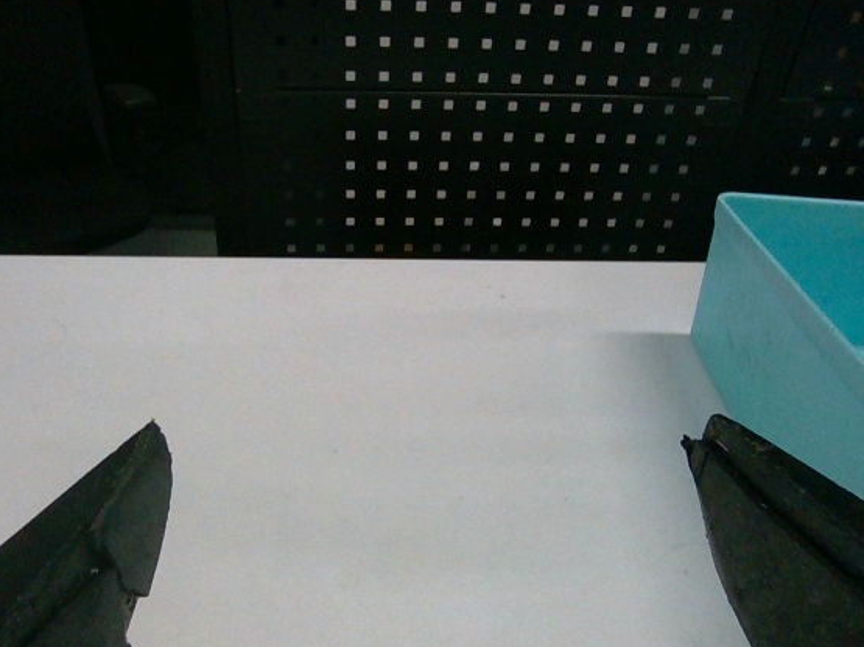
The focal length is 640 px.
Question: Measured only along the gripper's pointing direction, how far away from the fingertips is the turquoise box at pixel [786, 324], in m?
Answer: That'd be 0.194 meters.

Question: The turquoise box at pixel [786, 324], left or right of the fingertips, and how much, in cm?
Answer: About 19.8 centimeters to the right.

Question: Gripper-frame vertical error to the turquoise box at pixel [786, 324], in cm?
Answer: It's 9.9 centimeters down in the gripper's frame.

